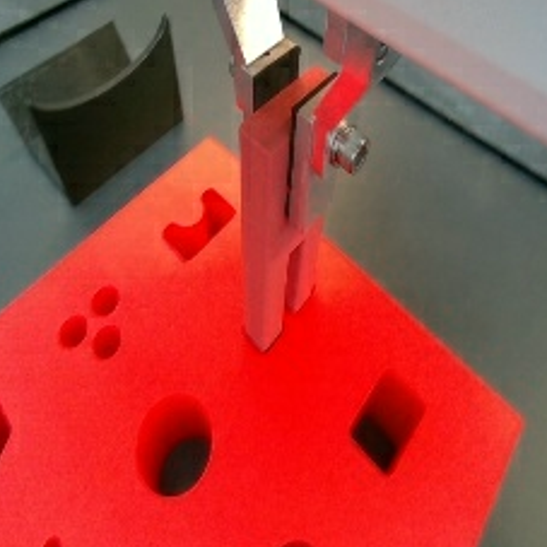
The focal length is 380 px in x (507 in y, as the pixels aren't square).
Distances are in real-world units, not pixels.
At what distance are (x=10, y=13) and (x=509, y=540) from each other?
1.869ft

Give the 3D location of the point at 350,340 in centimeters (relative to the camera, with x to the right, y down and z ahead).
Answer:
(4.0, 2.6, 20.0)

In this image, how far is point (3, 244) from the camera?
28.6cm

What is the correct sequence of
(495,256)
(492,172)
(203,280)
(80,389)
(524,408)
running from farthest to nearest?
(492,172) > (495,256) > (524,408) > (203,280) > (80,389)

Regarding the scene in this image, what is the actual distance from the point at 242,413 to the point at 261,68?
118 millimetres

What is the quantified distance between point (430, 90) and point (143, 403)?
1.080ft

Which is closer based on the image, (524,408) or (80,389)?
(80,389)

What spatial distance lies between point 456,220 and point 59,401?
29.1cm

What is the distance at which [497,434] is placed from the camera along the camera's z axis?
0.589 feet

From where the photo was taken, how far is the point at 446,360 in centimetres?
19.6

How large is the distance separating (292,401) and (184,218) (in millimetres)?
109

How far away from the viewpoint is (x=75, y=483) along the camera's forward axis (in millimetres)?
164

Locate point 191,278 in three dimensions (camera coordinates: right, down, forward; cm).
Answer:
(-4.7, 0.2, 21.4)

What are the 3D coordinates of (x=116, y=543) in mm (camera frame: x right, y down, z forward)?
(-65, 84, 155)

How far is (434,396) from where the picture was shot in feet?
0.615

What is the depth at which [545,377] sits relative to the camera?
0.814ft

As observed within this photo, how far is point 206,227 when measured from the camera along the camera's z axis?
0.800ft

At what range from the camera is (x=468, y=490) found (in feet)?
0.553

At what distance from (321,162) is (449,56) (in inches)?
1.97

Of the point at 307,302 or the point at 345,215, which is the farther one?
the point at 345,215

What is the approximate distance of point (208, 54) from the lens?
0.401 metres

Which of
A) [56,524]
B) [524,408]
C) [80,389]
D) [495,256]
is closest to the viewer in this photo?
[56,524]

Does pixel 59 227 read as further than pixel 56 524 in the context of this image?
Yes
